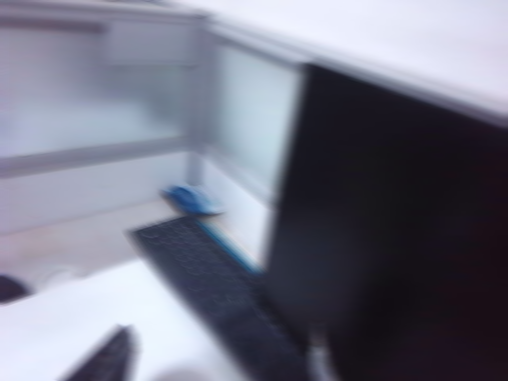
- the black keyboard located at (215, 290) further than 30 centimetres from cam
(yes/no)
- Yes.
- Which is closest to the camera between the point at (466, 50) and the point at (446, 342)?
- The point at (446, 342).
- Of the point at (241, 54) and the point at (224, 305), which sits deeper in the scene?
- The point at (241, 54).
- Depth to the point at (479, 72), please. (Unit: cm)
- Approximately 41.4 centimetres.
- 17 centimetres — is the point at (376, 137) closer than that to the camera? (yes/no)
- No.
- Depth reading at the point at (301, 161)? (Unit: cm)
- Approximately 39.1 centimetres.
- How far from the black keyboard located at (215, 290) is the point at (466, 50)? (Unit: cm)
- Approximately 49.1 centimetres.
